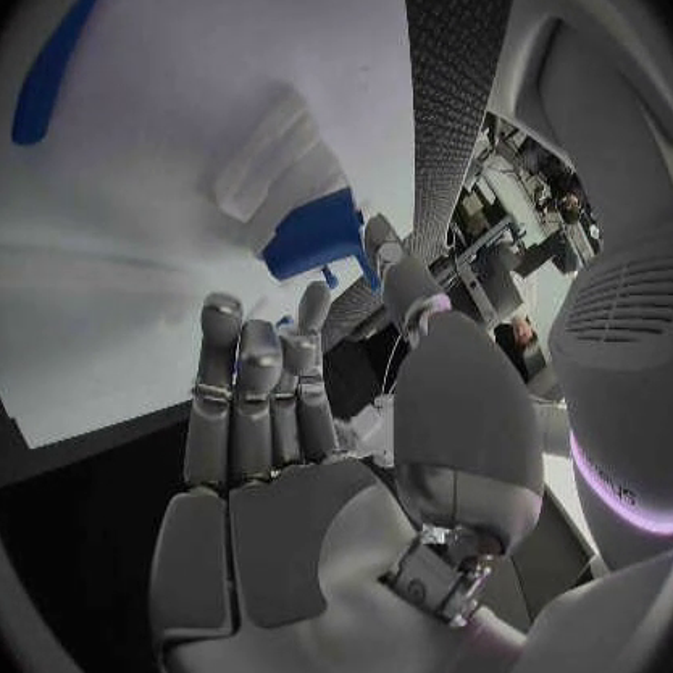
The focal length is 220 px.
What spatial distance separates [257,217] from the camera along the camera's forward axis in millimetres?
116

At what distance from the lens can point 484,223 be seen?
117.7 cm

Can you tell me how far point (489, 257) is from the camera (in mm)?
1152

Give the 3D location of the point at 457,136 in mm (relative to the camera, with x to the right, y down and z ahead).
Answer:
(126, -167, 167)

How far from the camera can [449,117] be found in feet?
0.454

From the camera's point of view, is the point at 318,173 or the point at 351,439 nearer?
the point at 318,173

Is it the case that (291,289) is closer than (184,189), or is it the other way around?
(184,189)

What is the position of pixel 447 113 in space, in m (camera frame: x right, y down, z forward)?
(0.096, -0.155, 0.135)

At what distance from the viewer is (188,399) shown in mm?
274

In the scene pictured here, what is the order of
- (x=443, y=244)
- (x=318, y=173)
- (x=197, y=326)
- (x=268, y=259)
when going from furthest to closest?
(x=443, y=244) → (x=197, y=326) → (x=268, y=259) → (x=318, y=173)

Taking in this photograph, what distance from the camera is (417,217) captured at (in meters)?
0.287

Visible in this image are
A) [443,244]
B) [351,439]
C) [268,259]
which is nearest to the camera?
[268,259]

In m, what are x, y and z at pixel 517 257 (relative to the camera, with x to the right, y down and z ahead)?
(1.187, -0.416, 1.089)

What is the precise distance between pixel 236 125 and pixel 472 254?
1.353 metres

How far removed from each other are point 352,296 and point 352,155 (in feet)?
0.982

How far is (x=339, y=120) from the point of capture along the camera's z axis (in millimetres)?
97

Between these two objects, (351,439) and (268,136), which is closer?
(268,136)

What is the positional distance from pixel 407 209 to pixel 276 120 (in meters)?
0.196

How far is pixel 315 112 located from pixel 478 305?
1340 millimetres

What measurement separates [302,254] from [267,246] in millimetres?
24

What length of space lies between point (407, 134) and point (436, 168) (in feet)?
0.324

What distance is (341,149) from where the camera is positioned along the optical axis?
0.115 metres

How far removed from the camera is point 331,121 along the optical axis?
9.6cm
